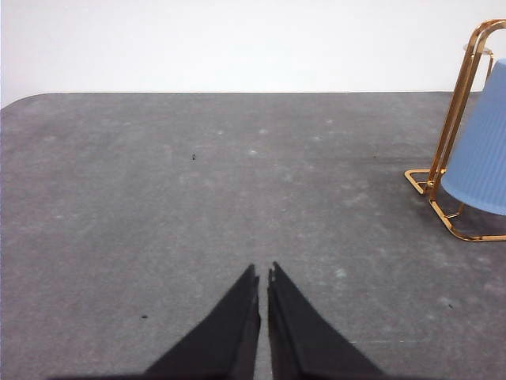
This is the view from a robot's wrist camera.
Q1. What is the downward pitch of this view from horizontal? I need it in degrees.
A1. 32°.

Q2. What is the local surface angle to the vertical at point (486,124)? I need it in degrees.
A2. 6°.

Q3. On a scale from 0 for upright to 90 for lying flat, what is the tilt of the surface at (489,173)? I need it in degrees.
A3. 12°.

